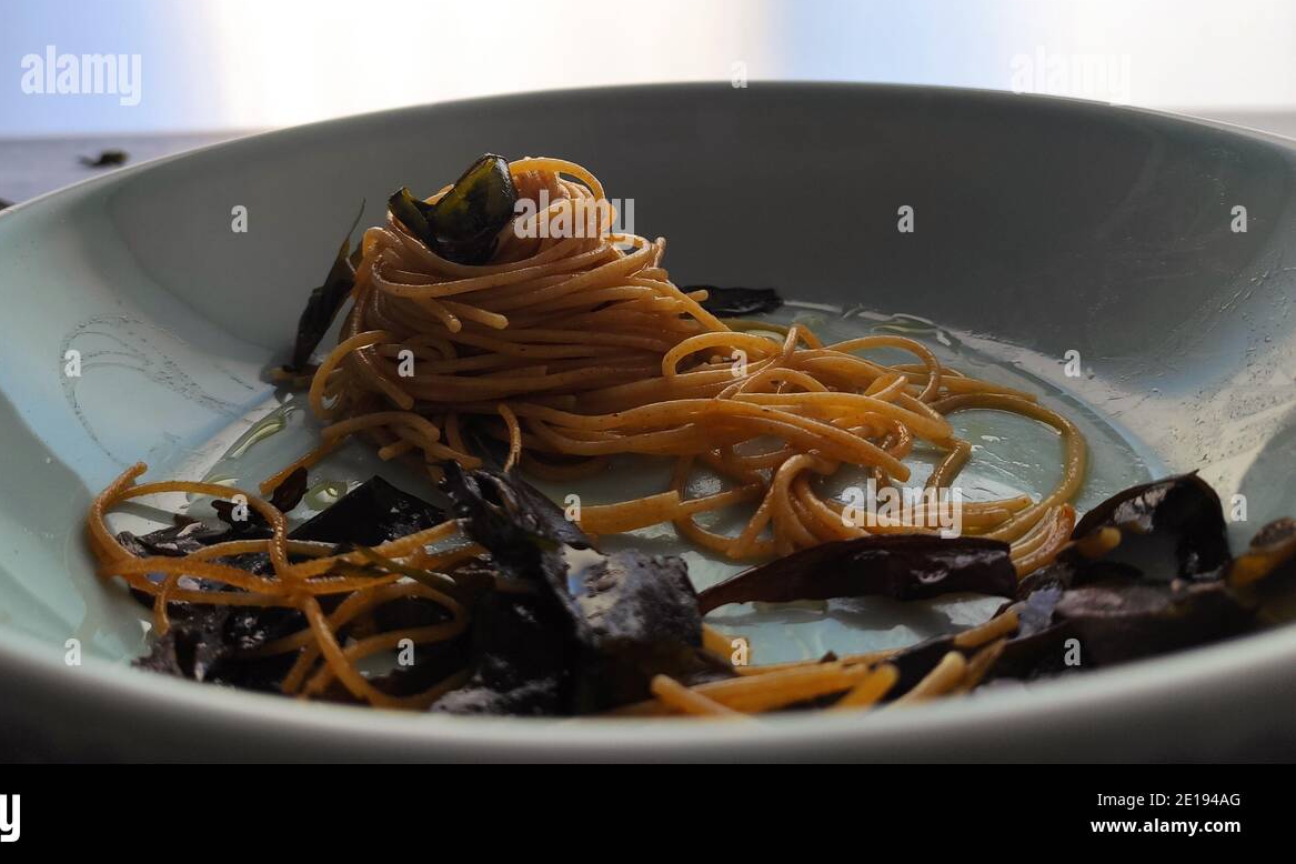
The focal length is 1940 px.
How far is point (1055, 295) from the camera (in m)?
0.31
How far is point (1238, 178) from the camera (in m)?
0.29
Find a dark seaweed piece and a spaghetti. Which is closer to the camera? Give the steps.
Dark seaweed piece: pixel (876, 570), depth ≈ 23.3 cm
Spaghetti: pixel (565, 418), depth ≈ 28.5 cm
Compare the depths: 23.3 < 28.5
Closer to the camera: dark seaweed piece
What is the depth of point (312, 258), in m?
0.33
